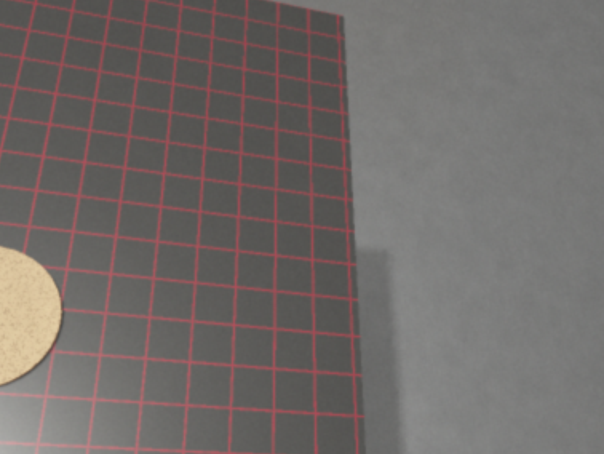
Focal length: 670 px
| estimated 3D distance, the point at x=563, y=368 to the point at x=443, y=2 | 3.6 feet |
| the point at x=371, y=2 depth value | 6.3 feet |
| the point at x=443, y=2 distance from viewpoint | 6.5 feet |
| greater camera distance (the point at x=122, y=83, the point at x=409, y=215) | the point at x=409, y=215 |
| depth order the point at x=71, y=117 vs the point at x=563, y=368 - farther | the point at x=563, y=368 |
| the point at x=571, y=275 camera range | 5.4 feet |
